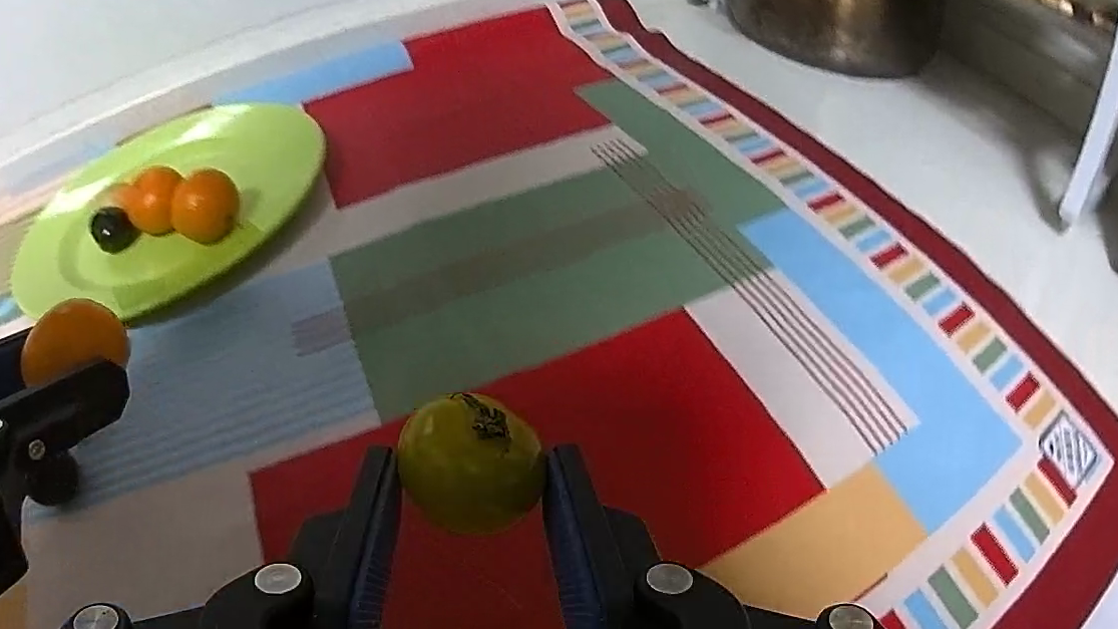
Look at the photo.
How wide does the hand have to open to take the green fruit at (470, 463) (inches)? Answer: Approximately 1.0 inches.
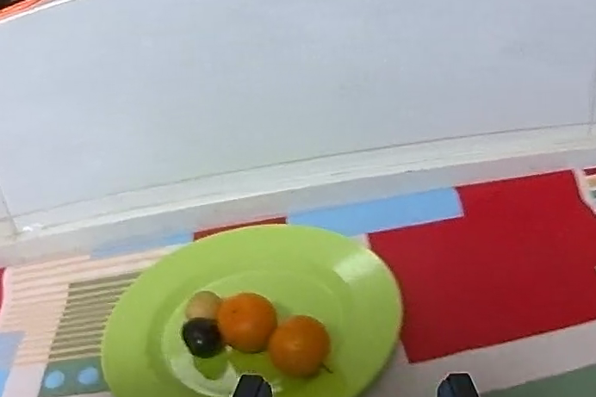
How wide does the hand have to open to take the brownish-yellow round fruit at (301, 344) (inches)? Answer: Approximately 1.6 inches.
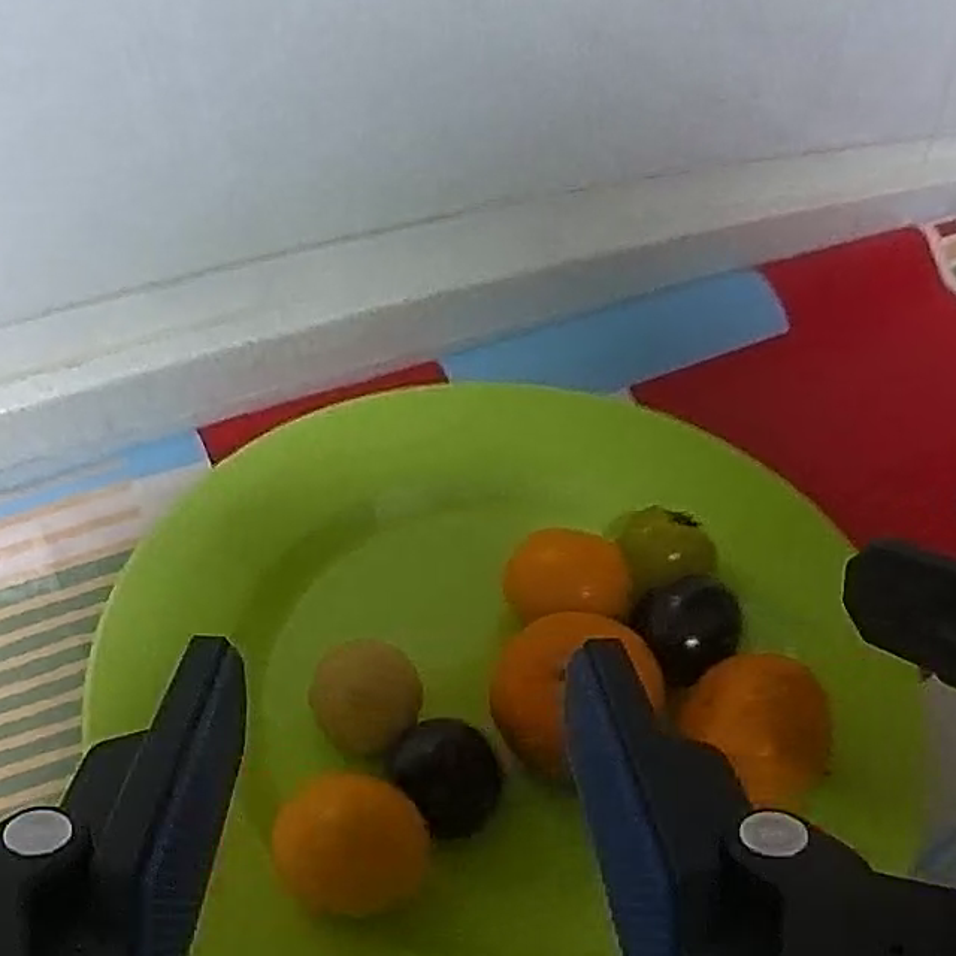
How wide does the hand have to open to take the tan round fruit at (360, 692) (inches)? Answer: Approximately 1.1 inches.
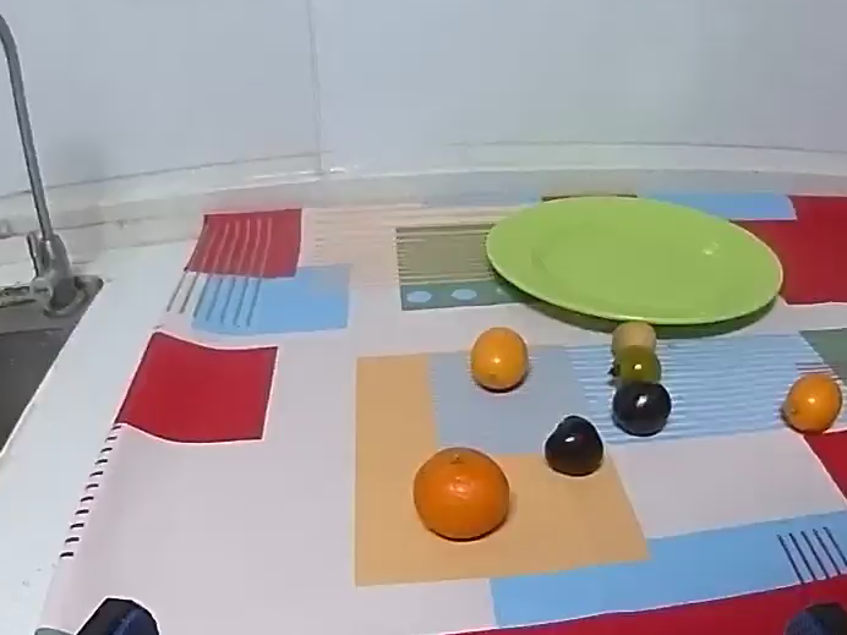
How wide does the hand have to open to take the small orange at (455, 487) (inches)? Answer: Approximately 1.6 inches.
